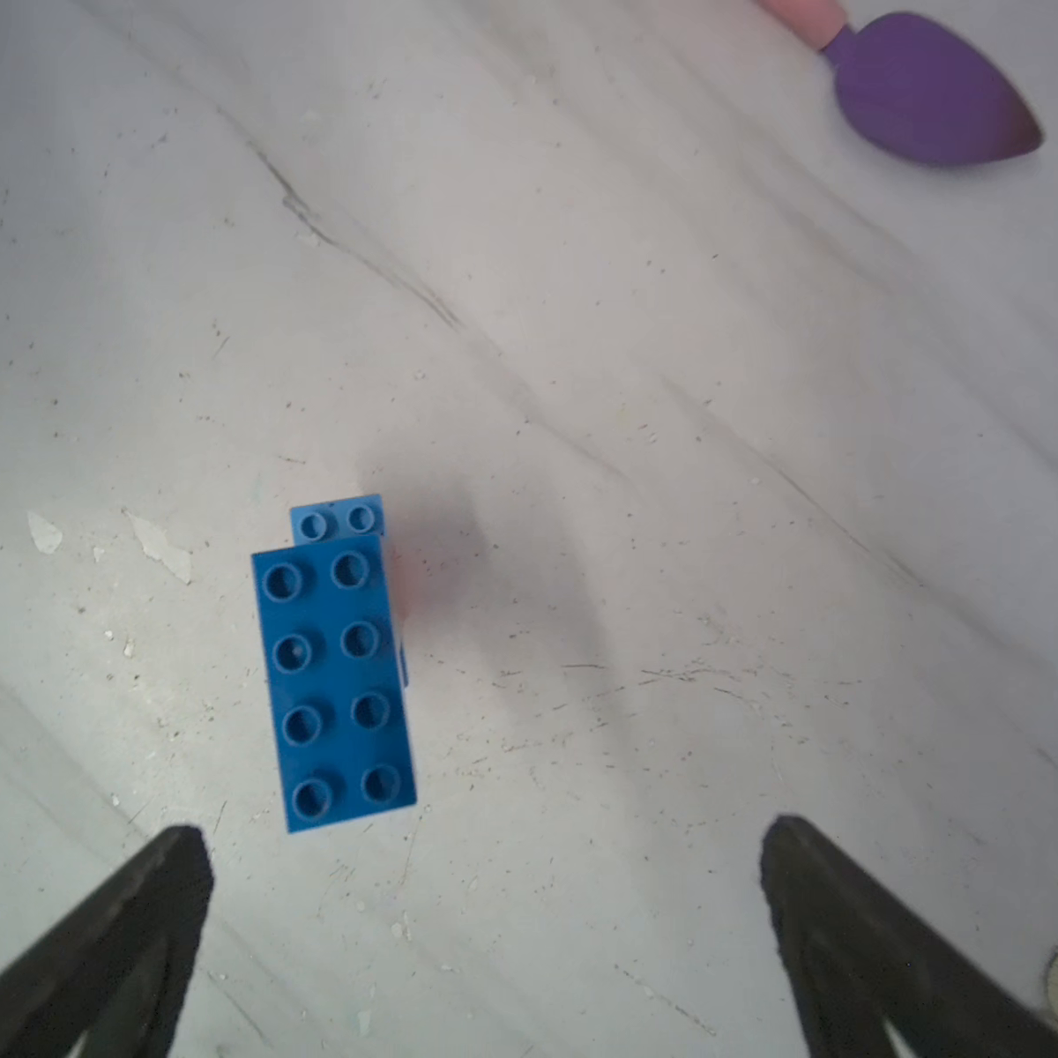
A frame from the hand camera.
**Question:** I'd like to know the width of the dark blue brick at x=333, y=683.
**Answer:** To fit around the dark blue brick at x=333, y=683, the fingers should spread 0.032 m.

